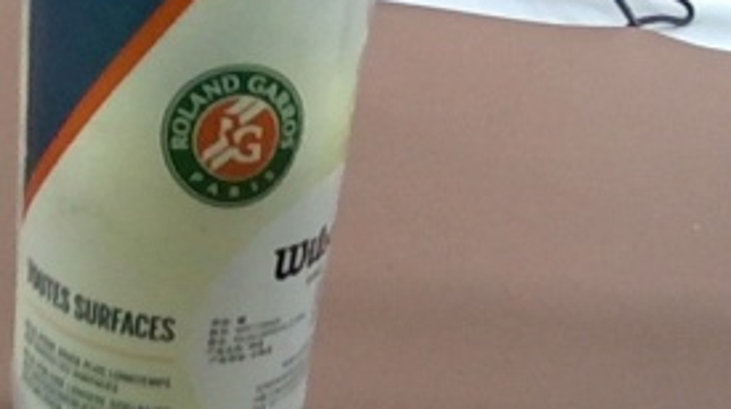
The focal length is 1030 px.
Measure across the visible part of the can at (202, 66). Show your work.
True size ≈ 6.7 cm
Edges: (24, 33), (353, 94)
Size in the image = √((353 - 24)² + (94 - 33)²) = 335 px
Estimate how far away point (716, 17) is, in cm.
88.4
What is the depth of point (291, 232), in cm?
21.9
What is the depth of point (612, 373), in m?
0.361
